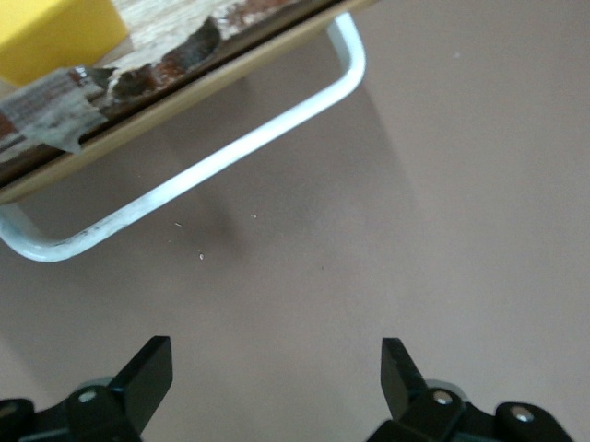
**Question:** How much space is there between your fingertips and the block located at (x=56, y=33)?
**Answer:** Around 15.5 cm.

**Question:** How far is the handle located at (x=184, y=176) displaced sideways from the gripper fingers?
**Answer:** 3.7 cm to the left.

